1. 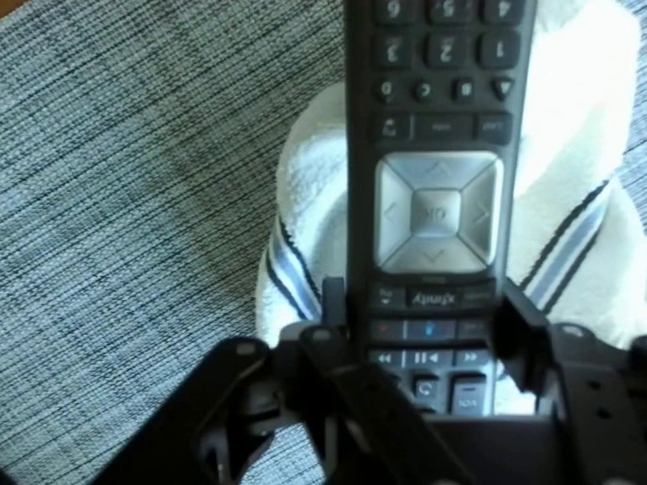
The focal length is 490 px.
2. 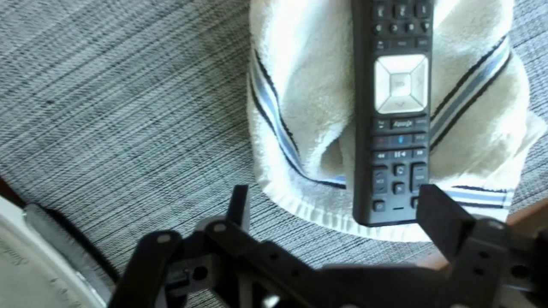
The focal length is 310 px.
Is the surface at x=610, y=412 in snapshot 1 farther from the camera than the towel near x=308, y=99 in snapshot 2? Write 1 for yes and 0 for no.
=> 0
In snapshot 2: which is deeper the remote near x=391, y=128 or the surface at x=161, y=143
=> surface at x=161, y=143
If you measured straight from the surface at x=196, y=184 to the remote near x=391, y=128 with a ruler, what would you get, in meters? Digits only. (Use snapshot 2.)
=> 0.158
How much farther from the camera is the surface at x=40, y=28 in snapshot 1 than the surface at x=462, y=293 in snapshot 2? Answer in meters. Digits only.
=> 0.161
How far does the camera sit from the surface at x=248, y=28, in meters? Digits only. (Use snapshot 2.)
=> 0.230
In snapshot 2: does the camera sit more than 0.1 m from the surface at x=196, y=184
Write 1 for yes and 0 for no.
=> 1
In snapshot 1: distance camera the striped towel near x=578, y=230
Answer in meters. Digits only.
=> 0.209
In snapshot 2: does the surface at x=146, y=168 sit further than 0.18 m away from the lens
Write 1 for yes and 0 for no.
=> 1
